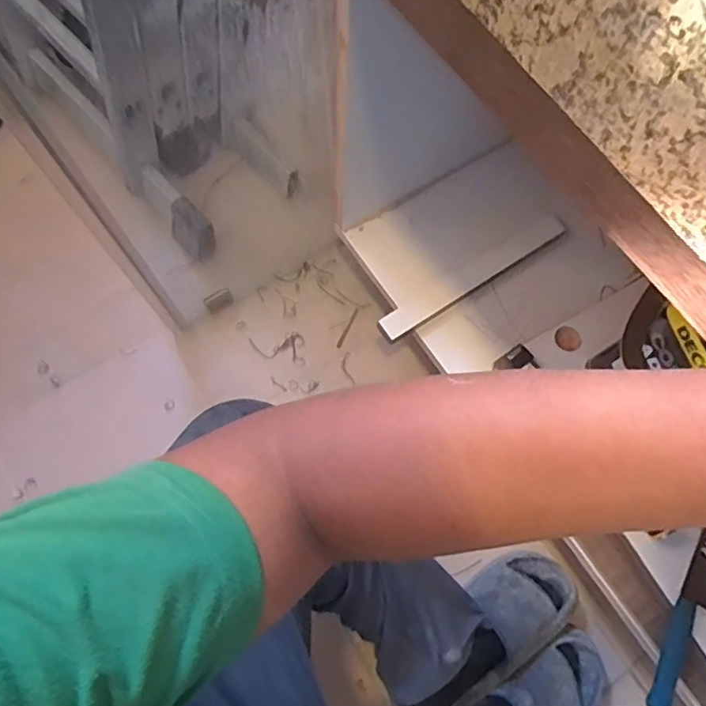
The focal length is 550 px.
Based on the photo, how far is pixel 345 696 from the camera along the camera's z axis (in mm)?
752

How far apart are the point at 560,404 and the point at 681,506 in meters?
0.058

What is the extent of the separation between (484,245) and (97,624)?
2.341 ft

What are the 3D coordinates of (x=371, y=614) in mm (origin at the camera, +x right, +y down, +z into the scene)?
(20, 286, 607)

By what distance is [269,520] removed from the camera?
0.824ft

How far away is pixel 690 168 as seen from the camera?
0.782 ft

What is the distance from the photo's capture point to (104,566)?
0.214 meters

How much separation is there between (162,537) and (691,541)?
62.5 cm

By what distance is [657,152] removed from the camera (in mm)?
248

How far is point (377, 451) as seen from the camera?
0.249 meters

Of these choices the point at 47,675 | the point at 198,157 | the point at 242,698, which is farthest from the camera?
the point at 198,157

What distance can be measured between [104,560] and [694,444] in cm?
22.6

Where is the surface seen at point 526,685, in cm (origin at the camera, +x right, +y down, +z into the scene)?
(21.6, 41.4, 69.0)

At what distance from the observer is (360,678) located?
759 mm

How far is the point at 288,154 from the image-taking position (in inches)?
40.28

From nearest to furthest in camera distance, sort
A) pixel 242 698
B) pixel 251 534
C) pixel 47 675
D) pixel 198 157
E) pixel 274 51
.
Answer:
pixel 47 675
pixel 251 534
pixel 242 698
pixel 274 51
pixel 198 157

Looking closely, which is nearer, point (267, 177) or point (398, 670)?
point (398, 670)

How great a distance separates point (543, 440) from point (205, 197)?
3.072 feet

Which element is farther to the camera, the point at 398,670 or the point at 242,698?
the point at 398,670

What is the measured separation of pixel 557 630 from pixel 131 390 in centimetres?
73.5

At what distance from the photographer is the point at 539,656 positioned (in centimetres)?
72.3

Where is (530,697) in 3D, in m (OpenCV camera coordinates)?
(0.218, 0.423, 0.680)
